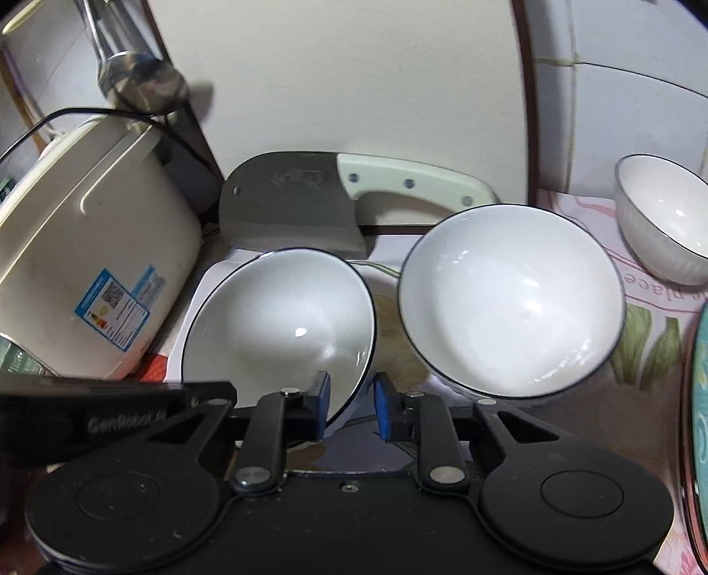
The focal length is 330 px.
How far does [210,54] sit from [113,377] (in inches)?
11.50

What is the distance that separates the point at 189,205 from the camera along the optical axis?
320 millimetres

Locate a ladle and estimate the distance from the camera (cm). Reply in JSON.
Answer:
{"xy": [141, 84], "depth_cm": 18.3}

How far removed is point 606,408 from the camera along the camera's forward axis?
0.139m

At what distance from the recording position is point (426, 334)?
164 mm

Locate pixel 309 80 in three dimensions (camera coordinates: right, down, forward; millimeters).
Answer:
(-28, -157, 189)

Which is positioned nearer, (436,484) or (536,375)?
(436,484)

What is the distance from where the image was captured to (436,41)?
0.477 feet

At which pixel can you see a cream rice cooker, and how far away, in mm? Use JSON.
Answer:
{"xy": [88, 247], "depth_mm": 195}

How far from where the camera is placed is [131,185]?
222 mm

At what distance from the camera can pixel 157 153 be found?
0.261 metres

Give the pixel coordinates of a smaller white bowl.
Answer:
(663, 221)

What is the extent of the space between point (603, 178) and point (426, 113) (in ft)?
0.580

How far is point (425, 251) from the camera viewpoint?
176 millimetres

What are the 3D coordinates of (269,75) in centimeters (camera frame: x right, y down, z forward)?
(-5.9, -16.9, 19.4)

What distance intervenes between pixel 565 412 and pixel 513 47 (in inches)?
8.38

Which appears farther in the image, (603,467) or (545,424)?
(545,424)

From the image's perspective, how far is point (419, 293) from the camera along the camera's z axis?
6.76 inches

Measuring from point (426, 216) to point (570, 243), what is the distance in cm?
11.7

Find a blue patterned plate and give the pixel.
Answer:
[701, 398]

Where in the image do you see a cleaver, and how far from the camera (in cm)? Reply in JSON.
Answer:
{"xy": [292, 203], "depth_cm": 25.7}

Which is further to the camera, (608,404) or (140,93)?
(140,93)
